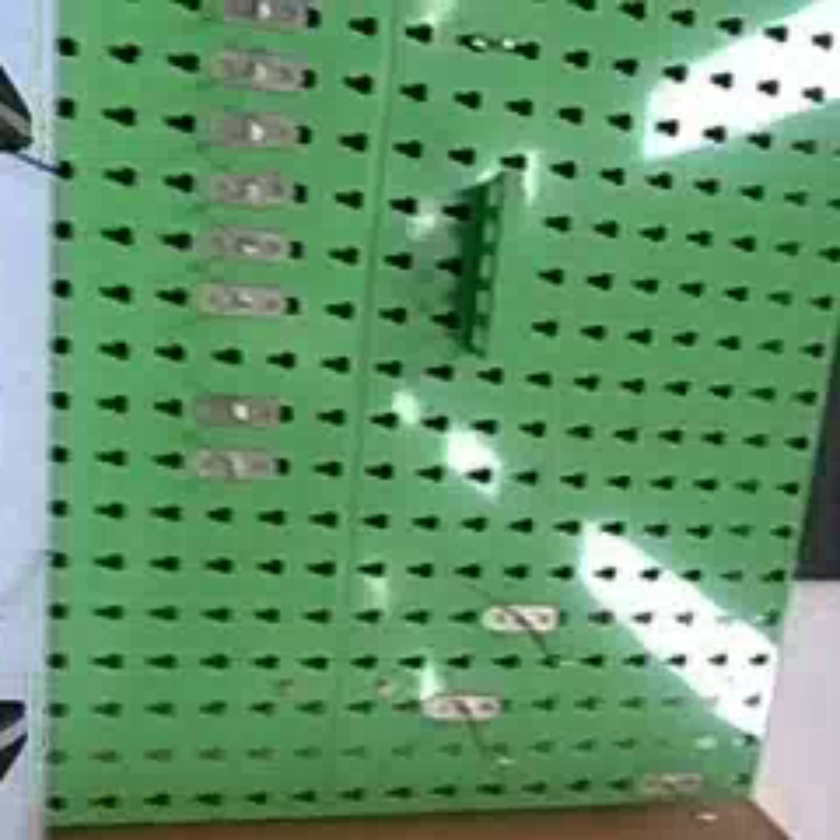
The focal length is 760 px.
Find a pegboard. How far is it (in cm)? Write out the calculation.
Location: (456, 229)
Endpoints: (57, 413), (817, 413)
Span in pixels = 817 − 57 = 760 px
Physical span ≈ 75.9 cm
Depth = focal length × physical span / span in pixels = 760 × 75.9 / 760 = 75.9 cm
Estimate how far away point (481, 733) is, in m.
0.799
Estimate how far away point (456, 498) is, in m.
0.749
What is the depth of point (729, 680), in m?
0.844
